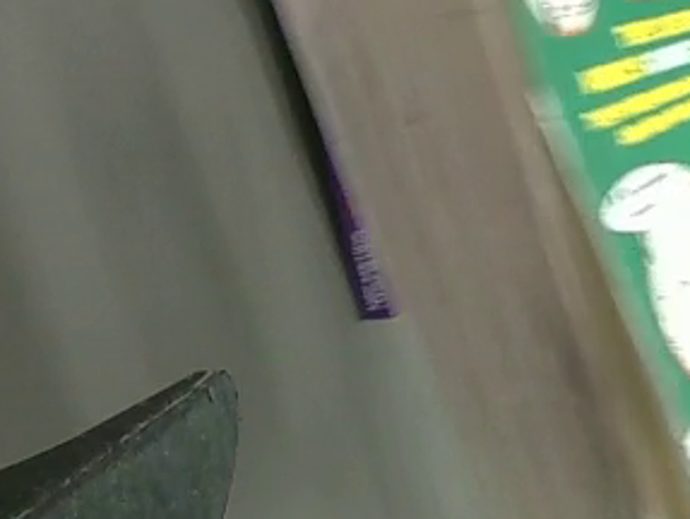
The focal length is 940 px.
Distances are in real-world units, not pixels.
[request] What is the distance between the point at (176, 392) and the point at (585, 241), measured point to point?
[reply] approx. 6.9 centimetres
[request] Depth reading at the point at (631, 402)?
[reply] approx. 15.5 centimetres
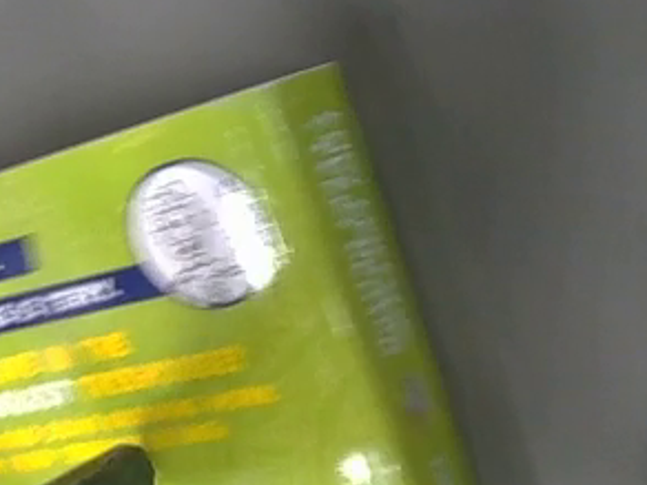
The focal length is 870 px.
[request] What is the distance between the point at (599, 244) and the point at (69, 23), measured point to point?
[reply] approx. 9.8 centimetres
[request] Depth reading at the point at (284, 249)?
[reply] approx. 13.2 centimetres
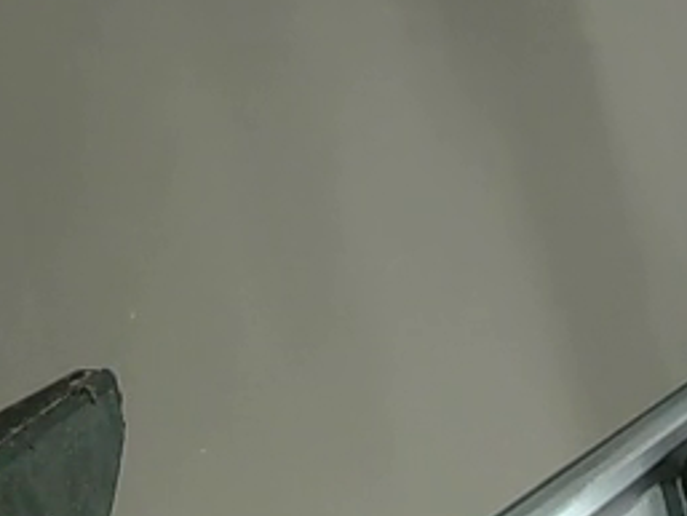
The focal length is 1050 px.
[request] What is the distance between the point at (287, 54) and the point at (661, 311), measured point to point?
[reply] approx. 22.6 centimetres
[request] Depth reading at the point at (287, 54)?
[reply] approx. 32.9 centimetres
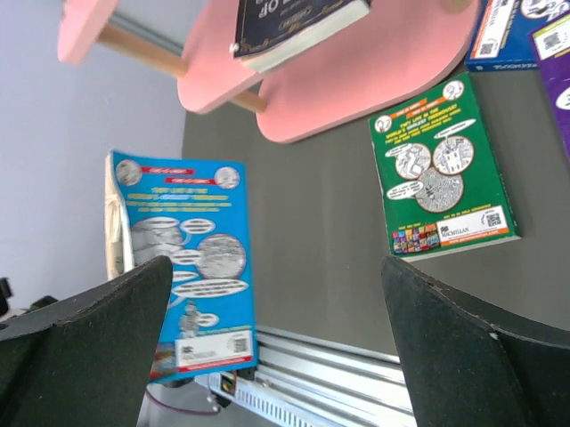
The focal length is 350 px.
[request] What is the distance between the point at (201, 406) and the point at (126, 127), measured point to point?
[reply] approx. 67.5 centimetres
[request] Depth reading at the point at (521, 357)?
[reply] approx. 6.4 centimetres
